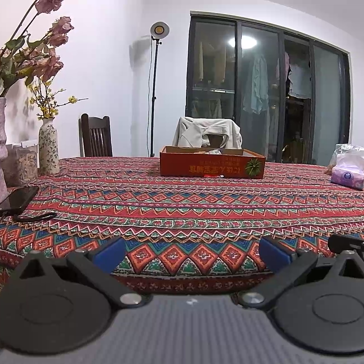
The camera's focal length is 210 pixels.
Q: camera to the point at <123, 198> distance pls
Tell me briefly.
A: 40.9 cm or so.
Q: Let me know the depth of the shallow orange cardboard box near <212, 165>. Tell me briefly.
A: Maybe 60.2 cm.
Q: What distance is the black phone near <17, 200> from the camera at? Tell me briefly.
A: About 33.5 cm from the camera.
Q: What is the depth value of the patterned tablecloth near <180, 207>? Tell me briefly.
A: Roughly 38.0 cm.
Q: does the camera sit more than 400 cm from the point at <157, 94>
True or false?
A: False.
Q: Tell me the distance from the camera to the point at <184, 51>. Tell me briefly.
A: I'd say 193.8 cm.
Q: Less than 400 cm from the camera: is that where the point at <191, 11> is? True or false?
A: True.
